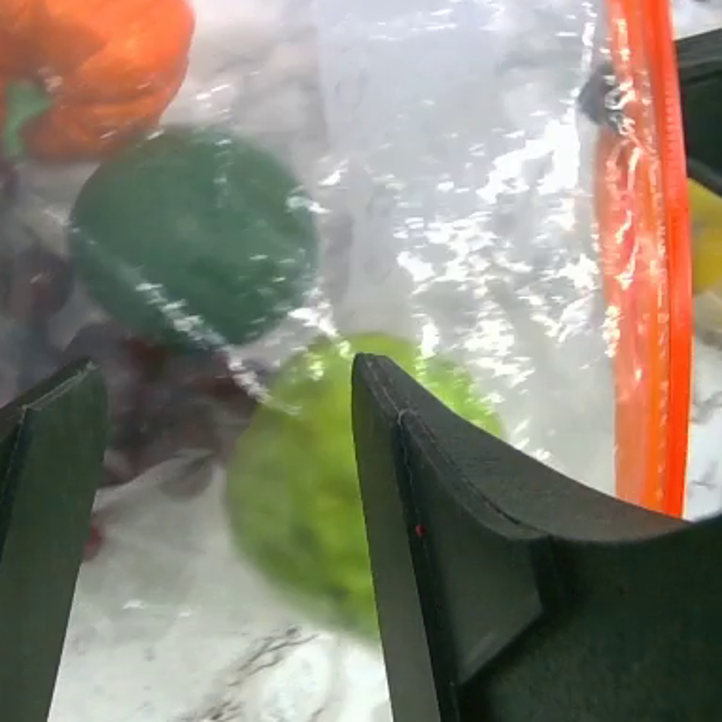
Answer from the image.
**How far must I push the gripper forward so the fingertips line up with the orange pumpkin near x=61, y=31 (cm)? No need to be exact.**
About 10 cm.

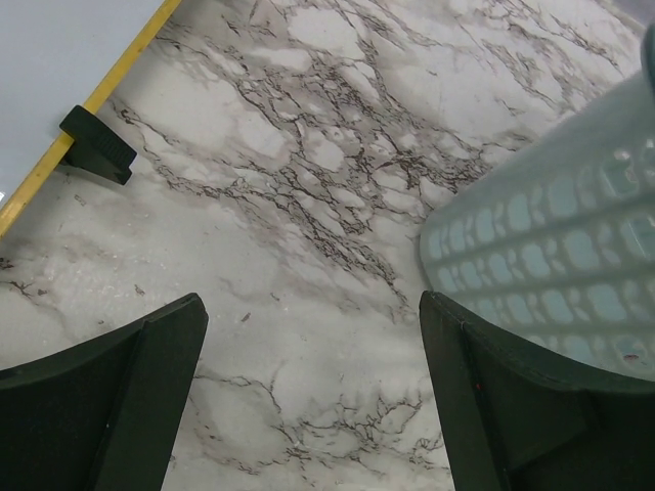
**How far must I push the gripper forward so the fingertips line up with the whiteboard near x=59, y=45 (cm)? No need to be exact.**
About 10 cm.

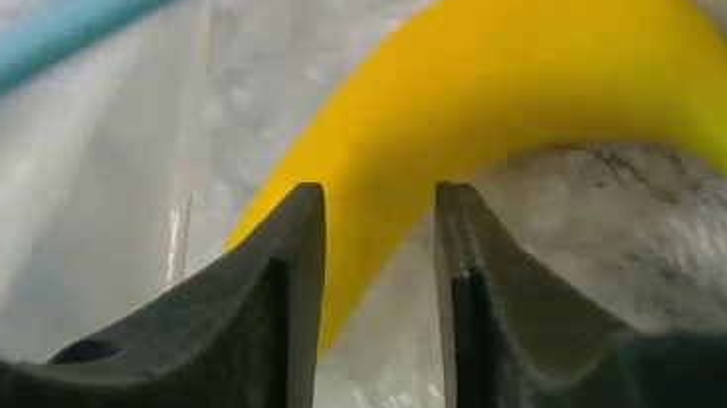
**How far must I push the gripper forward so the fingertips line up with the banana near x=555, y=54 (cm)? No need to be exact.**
About 2 cm.

